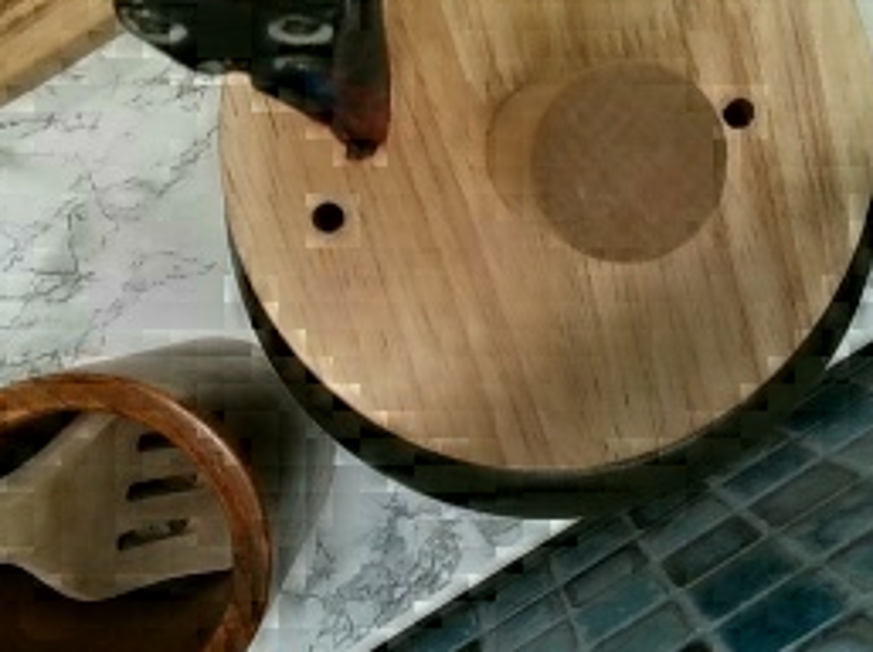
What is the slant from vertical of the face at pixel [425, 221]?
84 degrees
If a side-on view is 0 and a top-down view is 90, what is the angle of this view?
87 degrees
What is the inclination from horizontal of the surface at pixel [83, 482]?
77 degrees
